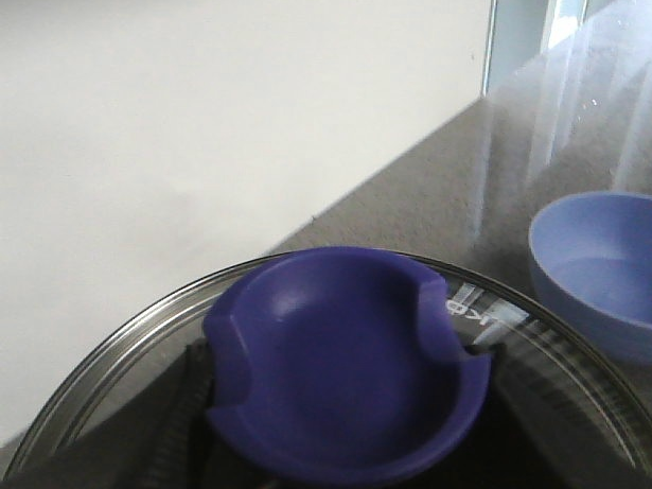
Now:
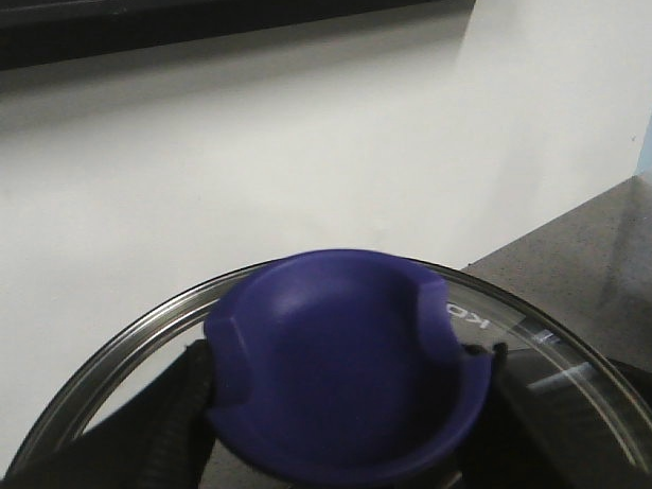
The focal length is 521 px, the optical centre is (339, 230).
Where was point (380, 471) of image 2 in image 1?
on the gripper
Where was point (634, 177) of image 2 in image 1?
[481, 101]
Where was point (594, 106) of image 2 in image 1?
[424, 25]
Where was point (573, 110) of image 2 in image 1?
[400, 31]
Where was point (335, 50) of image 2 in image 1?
out of view
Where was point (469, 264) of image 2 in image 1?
[313, 219]
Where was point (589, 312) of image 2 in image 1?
[438, 251]
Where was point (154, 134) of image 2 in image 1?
out of view
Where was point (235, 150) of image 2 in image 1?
out of view
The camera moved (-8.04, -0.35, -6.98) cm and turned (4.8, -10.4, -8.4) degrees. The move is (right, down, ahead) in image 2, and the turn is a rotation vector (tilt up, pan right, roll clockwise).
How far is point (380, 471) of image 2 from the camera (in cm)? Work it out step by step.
Match in image 1: it moves with the camera, so can't triangulate
Depth ~ 8.2 cm
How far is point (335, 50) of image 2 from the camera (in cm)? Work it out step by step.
Match in image 1: out of view, so can't triangulate
Depth ~ 37.1 cm
